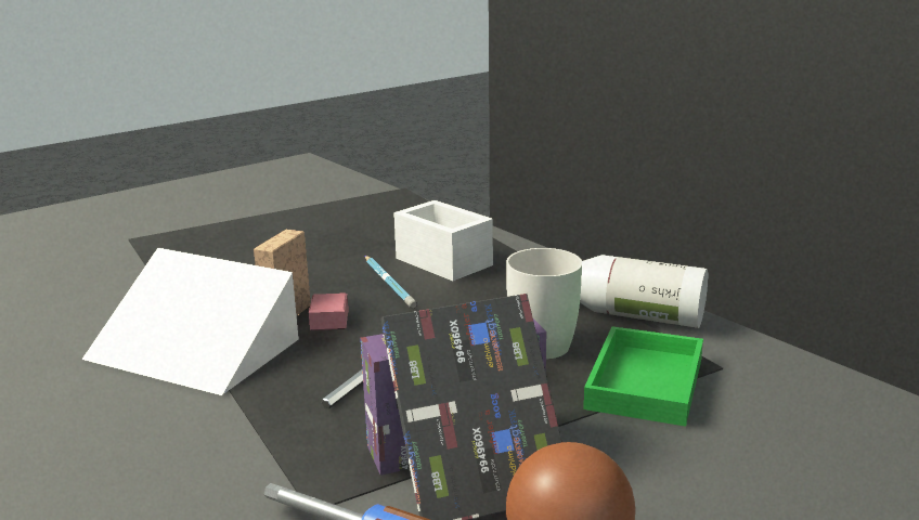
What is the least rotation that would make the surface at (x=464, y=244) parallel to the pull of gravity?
approx. 0 degrees
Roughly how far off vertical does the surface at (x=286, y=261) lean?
approx. 0 degrees
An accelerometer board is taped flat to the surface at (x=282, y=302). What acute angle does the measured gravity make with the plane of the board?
approx. 1 degree
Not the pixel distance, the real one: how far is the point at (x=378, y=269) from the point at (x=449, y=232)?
approx. 8 cm
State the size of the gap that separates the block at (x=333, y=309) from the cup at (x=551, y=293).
approx. 14 cm
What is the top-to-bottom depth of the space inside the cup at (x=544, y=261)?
approx. 7 cm
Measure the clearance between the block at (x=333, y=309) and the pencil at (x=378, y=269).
approx. 5 cm
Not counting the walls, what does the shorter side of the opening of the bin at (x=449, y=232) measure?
approx. 4 cm
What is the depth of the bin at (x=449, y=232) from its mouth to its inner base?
approx. 4 cm
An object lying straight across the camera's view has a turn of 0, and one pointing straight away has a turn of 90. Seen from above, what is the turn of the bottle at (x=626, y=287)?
approx. 23 degrees
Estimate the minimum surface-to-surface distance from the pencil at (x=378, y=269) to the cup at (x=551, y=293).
approx. 10 cm
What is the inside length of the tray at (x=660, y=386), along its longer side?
approx. 9 cm
